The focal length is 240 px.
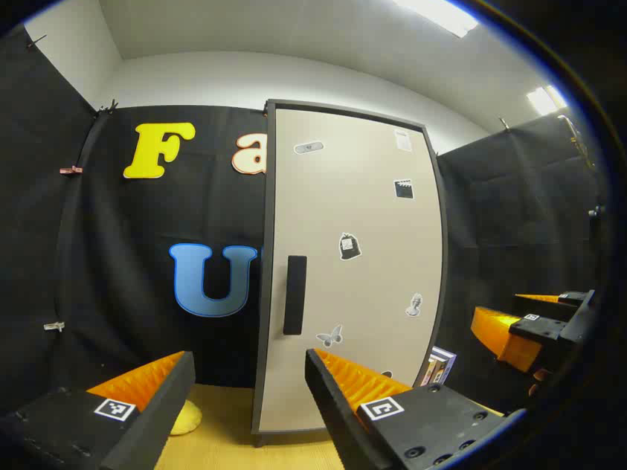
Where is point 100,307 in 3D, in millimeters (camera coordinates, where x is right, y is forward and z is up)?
(-765, 575, -316)

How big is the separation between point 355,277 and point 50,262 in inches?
40.10

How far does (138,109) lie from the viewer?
71.7 centimetres

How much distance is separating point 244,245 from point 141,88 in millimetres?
1063

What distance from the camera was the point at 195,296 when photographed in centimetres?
73.3

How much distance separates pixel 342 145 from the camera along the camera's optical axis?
18.11 inches

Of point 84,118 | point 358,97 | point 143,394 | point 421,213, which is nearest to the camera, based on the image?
point 143,394

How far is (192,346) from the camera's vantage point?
69.9 cm

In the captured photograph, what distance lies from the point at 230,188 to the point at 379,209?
592 millimetres

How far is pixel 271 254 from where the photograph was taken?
390mm

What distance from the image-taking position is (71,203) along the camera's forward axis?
1.796ft

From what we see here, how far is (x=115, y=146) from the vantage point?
2.190 feet

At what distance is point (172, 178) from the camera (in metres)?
0.754

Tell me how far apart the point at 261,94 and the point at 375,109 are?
59.7 cm

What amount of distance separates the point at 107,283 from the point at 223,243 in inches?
19.10

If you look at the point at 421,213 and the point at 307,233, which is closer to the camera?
the point at 307,233

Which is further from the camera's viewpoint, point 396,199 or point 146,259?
point 146,259

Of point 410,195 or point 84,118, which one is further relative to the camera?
point 84,118

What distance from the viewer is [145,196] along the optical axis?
70.5 centimetres

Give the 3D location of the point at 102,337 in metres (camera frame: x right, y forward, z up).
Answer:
(-0.766, 0.553, -0.463)

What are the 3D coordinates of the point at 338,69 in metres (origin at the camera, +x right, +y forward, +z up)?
(0.245, 1.108, 1.110)

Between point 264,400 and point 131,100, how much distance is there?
1.403 metres

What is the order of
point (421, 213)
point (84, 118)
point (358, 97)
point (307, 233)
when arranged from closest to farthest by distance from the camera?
point (307, 233) < point (421, 213) < point (84, 118) < point (358, 97)
